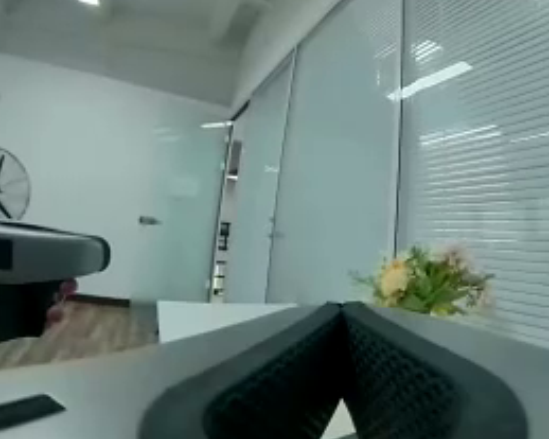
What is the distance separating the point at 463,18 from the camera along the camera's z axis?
681 millimetres

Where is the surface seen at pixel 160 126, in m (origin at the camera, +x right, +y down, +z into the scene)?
(-1.181, -0.893, 3.189)

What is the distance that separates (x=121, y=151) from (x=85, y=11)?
1.536m

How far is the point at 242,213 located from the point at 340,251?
1423mm

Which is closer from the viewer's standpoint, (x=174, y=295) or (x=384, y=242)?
(x=384, y=242)

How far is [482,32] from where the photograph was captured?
623 mm

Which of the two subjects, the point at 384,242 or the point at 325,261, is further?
the point at 325,261

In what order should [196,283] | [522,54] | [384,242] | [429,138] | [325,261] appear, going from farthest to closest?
[196,283], [325,261], [384,242], [429,138], [522,54]

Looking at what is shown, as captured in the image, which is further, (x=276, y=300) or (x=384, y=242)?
(x=276, y=300)

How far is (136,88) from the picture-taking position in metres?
3.081

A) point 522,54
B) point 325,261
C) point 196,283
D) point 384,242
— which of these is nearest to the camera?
point 522,54

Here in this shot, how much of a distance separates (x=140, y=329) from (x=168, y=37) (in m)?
2.890

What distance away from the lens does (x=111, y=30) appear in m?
2.938

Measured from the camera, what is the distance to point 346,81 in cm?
126.2

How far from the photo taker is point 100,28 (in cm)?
289.6

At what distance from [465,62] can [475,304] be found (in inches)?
24.35

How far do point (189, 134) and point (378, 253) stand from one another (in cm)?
278.3

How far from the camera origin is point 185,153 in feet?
10.785

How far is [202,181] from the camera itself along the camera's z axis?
335.9 centimetres

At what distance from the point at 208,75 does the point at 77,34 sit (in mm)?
1441

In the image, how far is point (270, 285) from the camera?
185.5 centimetres

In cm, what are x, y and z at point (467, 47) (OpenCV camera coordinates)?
(51.0, -45.3, 67.3)

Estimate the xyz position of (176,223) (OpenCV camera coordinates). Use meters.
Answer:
(-0.955, 0.056, 3.260)
